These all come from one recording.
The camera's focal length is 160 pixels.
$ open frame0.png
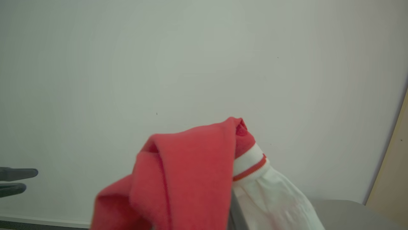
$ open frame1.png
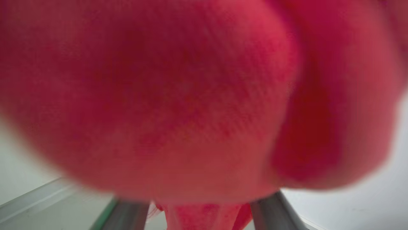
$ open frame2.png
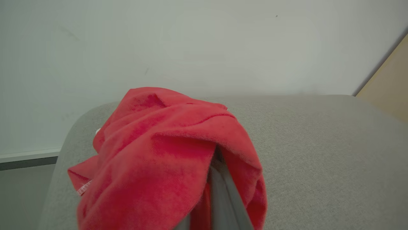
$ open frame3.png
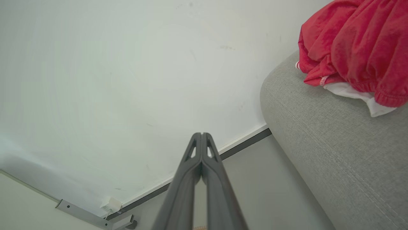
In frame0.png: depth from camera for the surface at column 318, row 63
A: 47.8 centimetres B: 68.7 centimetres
B
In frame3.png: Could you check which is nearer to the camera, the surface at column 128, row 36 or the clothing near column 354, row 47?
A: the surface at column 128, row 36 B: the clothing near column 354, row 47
B
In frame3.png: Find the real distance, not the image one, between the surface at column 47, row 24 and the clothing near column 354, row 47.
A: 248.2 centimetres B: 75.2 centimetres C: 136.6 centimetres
B
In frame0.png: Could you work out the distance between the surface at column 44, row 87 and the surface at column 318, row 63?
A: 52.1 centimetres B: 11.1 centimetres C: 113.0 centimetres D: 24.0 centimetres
C
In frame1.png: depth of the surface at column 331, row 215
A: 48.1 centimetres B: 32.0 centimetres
A
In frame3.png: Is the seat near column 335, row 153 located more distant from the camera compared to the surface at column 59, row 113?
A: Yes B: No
B
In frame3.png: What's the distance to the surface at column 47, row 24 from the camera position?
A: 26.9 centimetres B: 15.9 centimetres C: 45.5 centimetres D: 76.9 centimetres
C
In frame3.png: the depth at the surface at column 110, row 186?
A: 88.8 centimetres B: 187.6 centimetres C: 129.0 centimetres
A
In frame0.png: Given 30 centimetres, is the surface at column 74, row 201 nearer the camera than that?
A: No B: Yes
A
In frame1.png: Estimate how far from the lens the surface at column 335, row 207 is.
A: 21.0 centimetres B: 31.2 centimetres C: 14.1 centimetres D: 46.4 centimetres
D
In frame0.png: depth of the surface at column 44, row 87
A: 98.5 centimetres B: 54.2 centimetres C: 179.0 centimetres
B
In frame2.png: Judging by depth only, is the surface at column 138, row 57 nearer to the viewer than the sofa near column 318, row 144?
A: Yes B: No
B
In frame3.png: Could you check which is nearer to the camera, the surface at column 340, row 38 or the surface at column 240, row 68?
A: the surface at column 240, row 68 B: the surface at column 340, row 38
B
